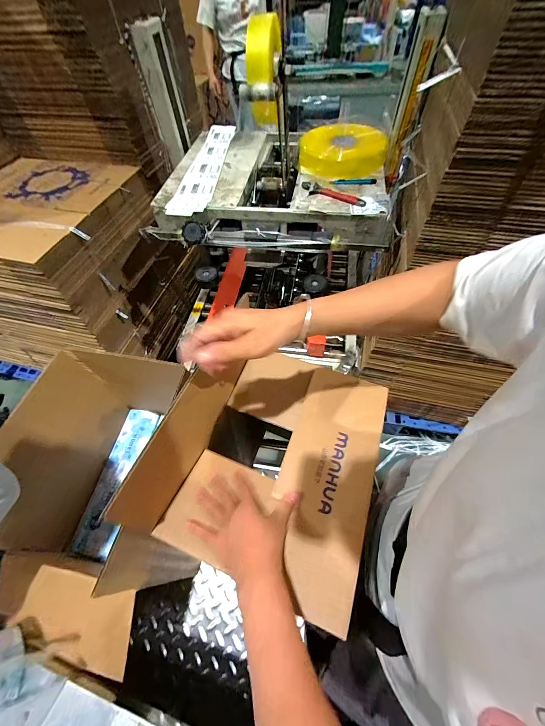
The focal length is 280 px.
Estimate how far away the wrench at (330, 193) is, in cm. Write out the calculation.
Edge pixels: (302, 185), (365, 201)
Real size across the view ≈ 18.7 cm
Apparent size = √((365 − 302)² + (201 − 185)²) = 65 px
Distance from the camera = focal length × real size ÷ apparent size = 280 × 18.7 ÷ 65 = 80.6 cm
